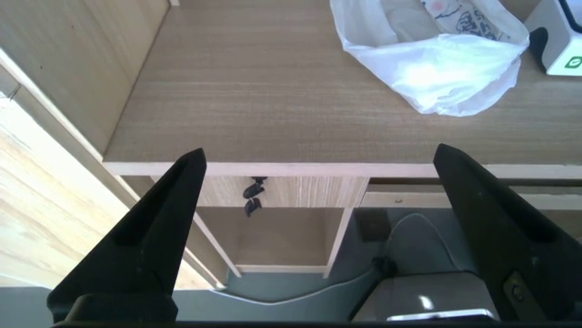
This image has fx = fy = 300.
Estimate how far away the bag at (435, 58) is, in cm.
32.2
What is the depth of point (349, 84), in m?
0.382
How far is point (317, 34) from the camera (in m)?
0.441
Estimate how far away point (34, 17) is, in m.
0.234
